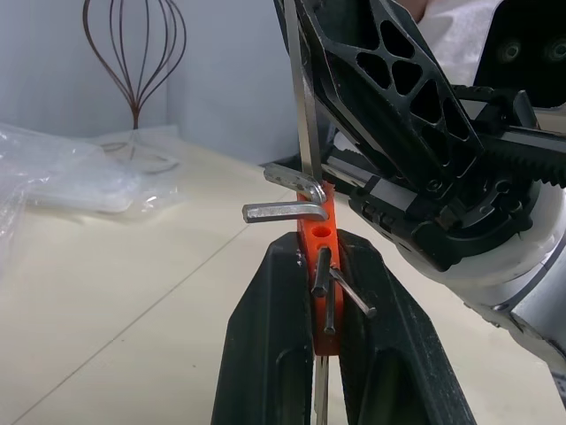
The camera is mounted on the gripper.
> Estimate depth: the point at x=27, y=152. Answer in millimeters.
Approximately 406 millimeters.
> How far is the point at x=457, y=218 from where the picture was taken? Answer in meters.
Approximately 0.109 meters.
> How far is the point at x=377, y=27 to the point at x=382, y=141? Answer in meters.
Approximately 0.026 meters.
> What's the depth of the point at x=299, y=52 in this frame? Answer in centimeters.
Approximately 7.5 centimeters.
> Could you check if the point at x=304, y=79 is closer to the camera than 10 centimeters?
Yes.
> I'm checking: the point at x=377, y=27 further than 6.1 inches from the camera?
No.
